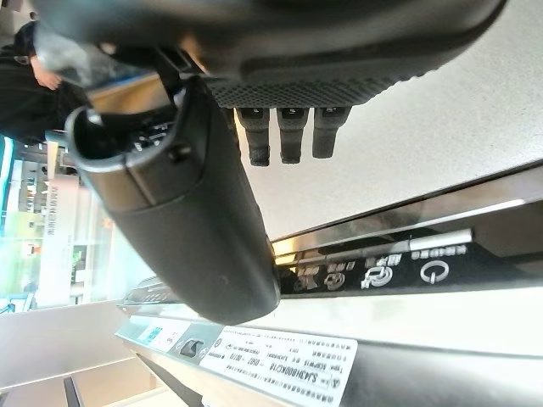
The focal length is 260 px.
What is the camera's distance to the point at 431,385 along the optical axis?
8.7cm

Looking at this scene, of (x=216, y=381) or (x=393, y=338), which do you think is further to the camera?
(x=216, y=381)

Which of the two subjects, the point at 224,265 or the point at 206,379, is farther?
the point at 206,379

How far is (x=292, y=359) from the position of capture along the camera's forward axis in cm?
12.4

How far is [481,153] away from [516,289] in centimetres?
6.2

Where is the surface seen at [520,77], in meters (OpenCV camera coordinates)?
(0.107, -0.058, 0.108)

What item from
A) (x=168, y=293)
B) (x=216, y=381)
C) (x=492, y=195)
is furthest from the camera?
(x=168, y=293)

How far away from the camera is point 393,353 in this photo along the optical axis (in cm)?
10.0

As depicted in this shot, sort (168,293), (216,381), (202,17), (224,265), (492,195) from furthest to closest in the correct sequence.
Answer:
(168,293)
(216,381)
(492,195)
(224,265)
(202,17)

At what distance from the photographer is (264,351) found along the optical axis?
0.446 feet

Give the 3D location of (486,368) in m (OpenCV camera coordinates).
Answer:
(0.068, 0.049, 0.080)

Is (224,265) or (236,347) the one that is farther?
(236,347)

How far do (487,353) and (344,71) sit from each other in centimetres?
9.6

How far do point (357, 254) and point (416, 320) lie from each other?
39mm

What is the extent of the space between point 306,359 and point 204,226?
92 mm

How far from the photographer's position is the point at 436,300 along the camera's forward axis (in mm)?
98

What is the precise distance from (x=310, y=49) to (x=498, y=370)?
0.105 m

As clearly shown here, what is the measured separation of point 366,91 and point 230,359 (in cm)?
15.3

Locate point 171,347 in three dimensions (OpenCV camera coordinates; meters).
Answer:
(-0.076, 0.104, 0.198)

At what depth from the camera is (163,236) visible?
6.1 centimetres

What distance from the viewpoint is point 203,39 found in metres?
0.045

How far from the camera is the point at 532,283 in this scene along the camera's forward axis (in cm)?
8.0

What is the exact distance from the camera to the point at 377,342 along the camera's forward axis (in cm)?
10.5
